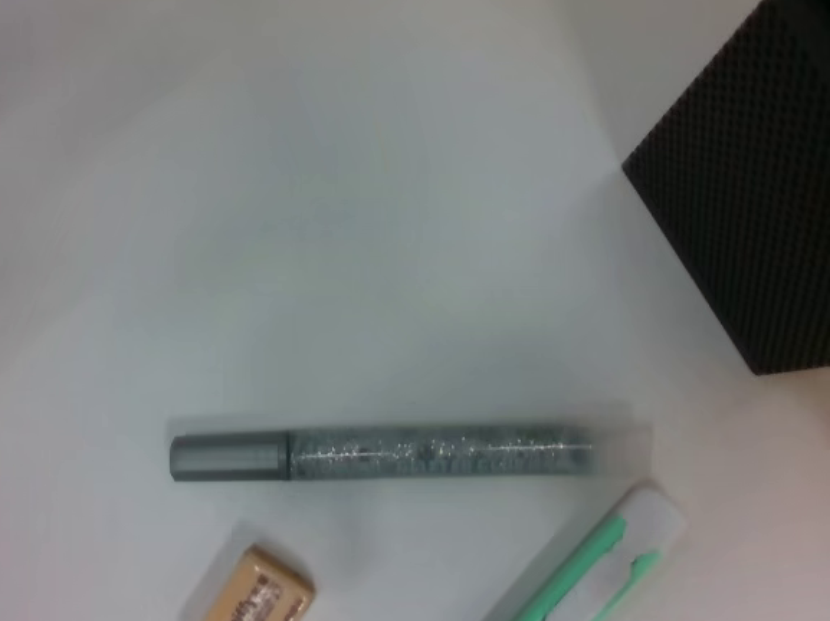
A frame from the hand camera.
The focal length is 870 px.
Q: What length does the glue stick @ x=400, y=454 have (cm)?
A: 13.2 centimetres
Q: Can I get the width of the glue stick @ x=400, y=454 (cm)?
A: 1.4 centimetres
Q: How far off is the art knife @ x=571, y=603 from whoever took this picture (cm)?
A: 23.0 centimetres
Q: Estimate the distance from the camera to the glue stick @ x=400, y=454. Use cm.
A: 23.6 centimetres
